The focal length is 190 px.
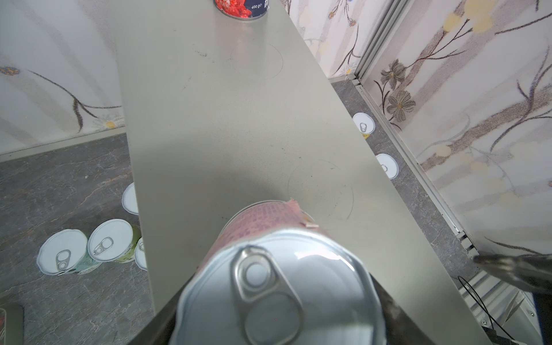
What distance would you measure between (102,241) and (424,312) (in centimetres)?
50.9

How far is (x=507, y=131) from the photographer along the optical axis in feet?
1.572

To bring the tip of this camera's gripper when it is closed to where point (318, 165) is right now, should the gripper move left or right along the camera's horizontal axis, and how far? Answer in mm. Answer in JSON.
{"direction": "right", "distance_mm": 35}

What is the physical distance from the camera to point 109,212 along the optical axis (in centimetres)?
44.8

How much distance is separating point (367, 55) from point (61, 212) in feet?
3.333

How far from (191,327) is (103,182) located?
0.577 meters

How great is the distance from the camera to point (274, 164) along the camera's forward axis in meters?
0.172

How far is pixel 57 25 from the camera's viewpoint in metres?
0.347

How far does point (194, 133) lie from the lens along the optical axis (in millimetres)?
172

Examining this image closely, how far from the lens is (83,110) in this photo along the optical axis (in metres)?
0.480

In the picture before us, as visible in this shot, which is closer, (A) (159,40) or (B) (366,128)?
(A) (159,40)

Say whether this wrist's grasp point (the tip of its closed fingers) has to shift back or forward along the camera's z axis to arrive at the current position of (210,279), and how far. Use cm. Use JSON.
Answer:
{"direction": "back", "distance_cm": 3.2}

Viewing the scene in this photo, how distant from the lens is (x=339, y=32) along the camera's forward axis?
24.65 inches

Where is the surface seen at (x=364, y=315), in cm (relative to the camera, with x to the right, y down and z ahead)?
(3.0, 5.0, 7.1)

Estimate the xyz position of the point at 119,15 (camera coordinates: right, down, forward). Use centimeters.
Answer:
(-18.0, -15.9, 21.1)

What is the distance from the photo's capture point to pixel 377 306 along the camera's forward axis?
0.074 meters

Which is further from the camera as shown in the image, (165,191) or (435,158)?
(435,158)

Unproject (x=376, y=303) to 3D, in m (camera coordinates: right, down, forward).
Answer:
(0.036, 0.048, 0.075)

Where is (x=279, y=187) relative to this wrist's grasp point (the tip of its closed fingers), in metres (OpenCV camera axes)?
(-0.002, -0.037, 0.071)

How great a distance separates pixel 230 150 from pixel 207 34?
146 mm

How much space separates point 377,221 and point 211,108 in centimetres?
18.0

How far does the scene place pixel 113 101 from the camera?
49.6 cm

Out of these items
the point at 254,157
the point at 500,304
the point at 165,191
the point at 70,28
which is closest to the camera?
the point at 165,191

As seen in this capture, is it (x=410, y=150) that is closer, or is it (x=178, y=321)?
(x=178, y=321)

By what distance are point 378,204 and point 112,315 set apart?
52.4cm

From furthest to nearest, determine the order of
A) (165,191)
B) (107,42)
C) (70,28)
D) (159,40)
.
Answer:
(107,42)
(70,28)
(159,40)
(165,191)

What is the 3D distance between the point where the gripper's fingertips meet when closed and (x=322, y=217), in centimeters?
7.6
